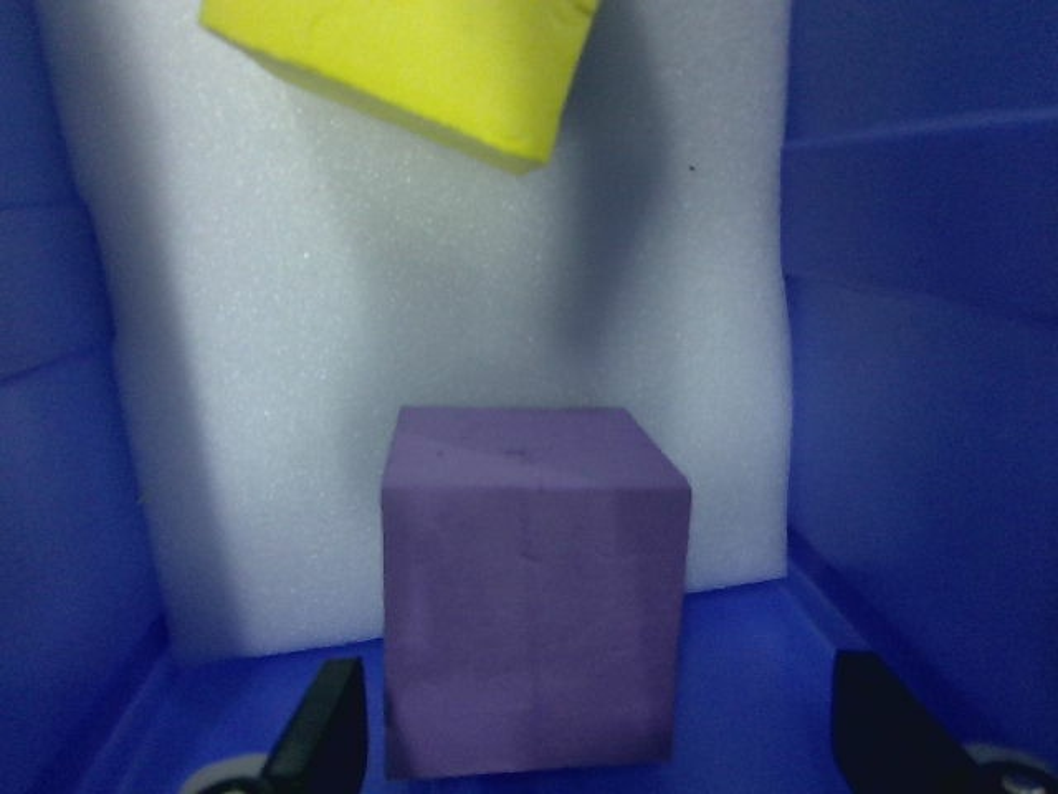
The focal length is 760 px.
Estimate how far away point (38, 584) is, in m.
0.154
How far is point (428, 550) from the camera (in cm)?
14.4
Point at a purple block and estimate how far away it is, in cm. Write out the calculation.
Pixel: (533, 604)
Endpoints: (384, 593), (683, 593)
Apparent size = 683 - 384 = 299 px
Physical size ~ 5.8 cm
Distance from the camera = focal length * physical size / apparent size = 760 * 5.8 / 299 = 14.7 cm
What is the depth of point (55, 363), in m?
0.165
